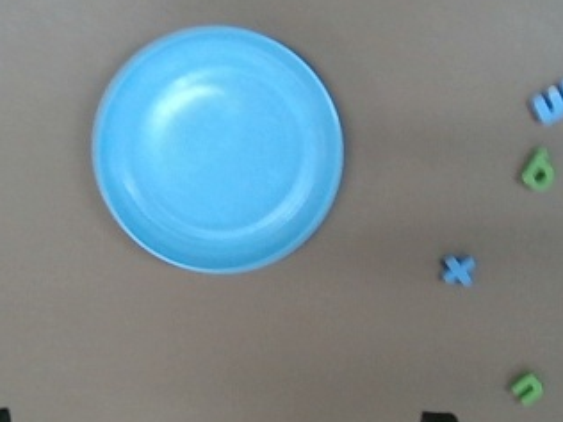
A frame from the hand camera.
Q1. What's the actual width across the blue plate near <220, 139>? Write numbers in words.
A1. Eight inches.

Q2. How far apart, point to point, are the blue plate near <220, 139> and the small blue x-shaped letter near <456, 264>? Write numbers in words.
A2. Nine inches.

